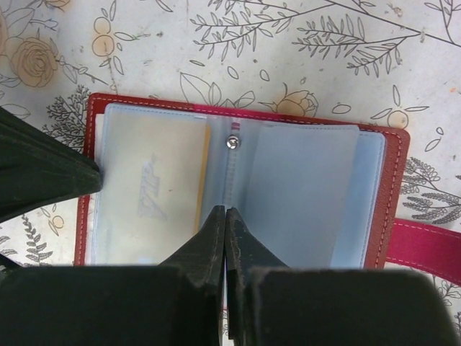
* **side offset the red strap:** Right 9 centimeters
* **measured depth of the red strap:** 14 centimeters
